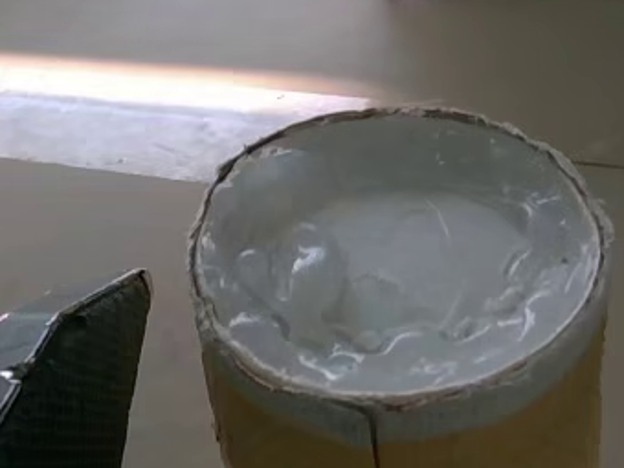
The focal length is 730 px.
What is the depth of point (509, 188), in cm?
9.7
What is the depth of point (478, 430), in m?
0.077
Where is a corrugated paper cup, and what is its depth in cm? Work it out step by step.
Pixel: (397, 268)
Endpoints: (208, 378), (599, 378)
Span in the image = 599 - 208 = 391 px
Actual span ≈ 4.8 cm
Distance from the camera = focal length × actual span / span in the image = 730 × 4.8 / 391 = 9.0 cm
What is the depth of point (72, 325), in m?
0.076
